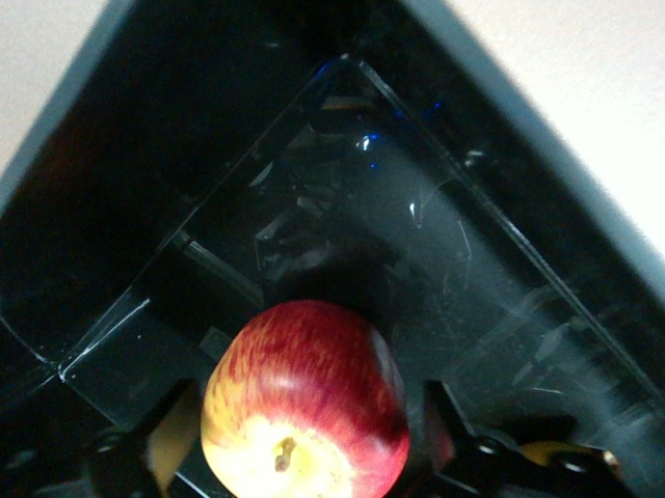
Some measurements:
The gripper tips — how far from the apple (centimeters)? Answer in a sentence.
Distance from the claw tips to the apple is estimated at 5.0cm.
